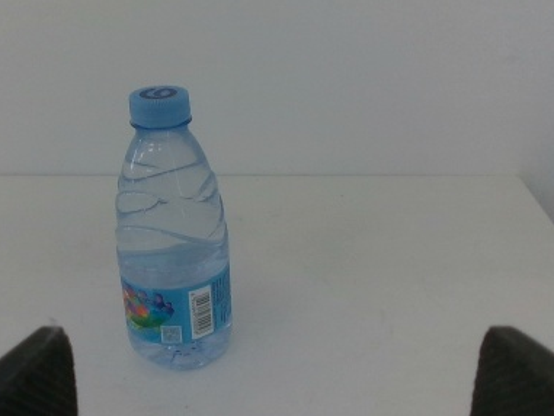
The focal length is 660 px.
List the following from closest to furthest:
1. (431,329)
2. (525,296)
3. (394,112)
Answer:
(431,329) → (525,296) → (394,112)

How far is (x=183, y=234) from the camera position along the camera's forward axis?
35.5 cm

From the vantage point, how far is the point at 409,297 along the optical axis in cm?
46.5

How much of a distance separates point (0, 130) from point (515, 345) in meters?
0.616

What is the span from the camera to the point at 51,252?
515 millimetres

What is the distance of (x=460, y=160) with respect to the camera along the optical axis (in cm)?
64.3

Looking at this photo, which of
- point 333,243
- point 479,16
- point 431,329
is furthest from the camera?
point 479,16

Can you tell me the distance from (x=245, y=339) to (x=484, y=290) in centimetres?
17.7

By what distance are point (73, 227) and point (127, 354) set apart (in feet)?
0.608

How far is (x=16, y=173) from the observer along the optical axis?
2.146ft

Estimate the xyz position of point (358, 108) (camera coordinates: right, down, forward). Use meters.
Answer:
(0.075, -0.093, 0.618)

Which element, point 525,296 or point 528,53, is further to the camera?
point 528,53

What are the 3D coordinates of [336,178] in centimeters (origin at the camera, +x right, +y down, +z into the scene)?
(5.8, -2.9, 65.0)

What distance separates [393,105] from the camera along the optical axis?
616mm

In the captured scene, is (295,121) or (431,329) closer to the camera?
(431,329)

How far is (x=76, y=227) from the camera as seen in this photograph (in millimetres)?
555

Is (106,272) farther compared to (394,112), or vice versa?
(394,112)

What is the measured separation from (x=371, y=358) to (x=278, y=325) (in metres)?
0.065

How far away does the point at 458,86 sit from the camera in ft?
1.993

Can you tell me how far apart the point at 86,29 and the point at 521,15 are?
1.245 feet

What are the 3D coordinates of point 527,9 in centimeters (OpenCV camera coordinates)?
(21.1, -16.8, 57.5)

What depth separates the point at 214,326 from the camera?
0.386m

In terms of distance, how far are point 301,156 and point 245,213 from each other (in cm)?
9.7
